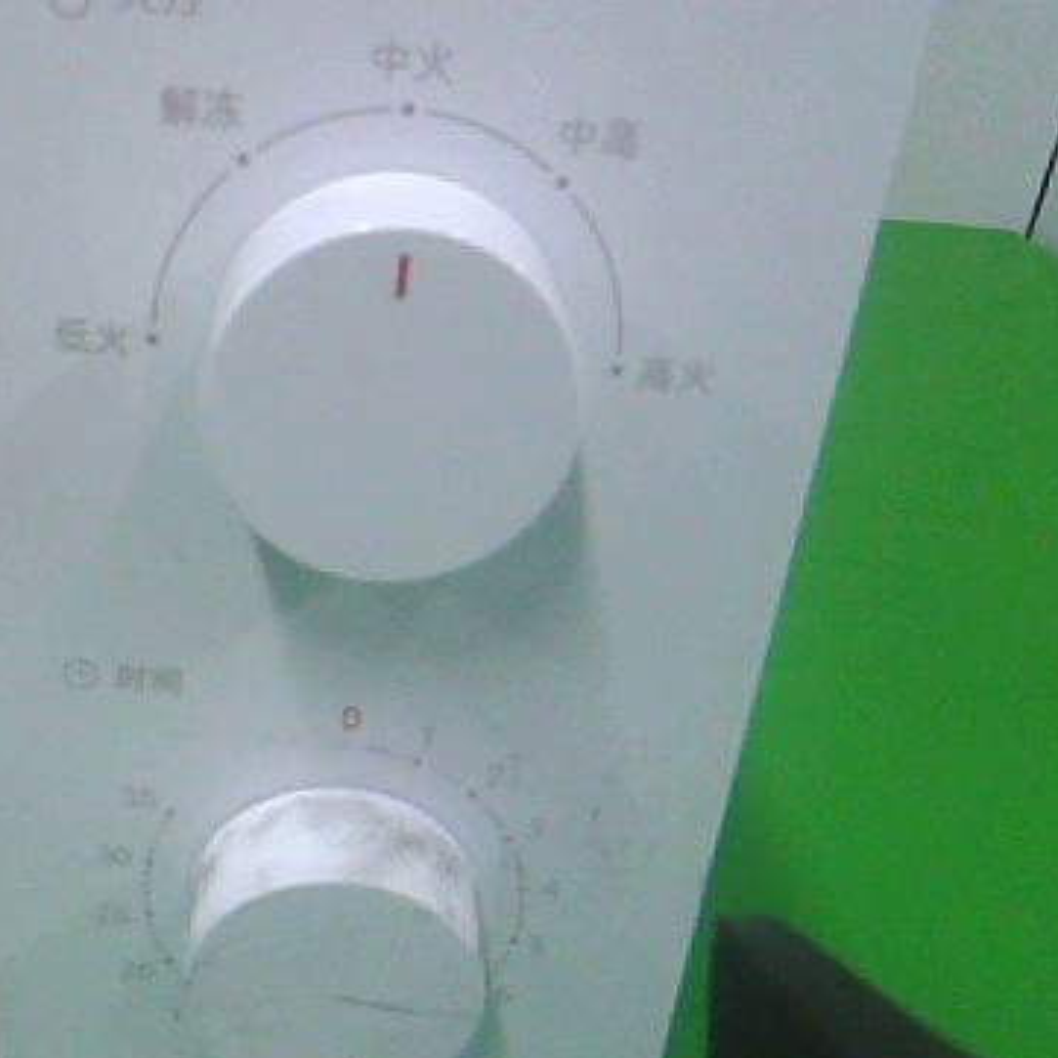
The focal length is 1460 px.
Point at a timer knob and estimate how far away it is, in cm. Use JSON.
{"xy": [335, 945], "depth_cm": 16.9}
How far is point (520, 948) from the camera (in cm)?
19.1
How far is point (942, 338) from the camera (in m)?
0.73
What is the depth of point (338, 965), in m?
0.17
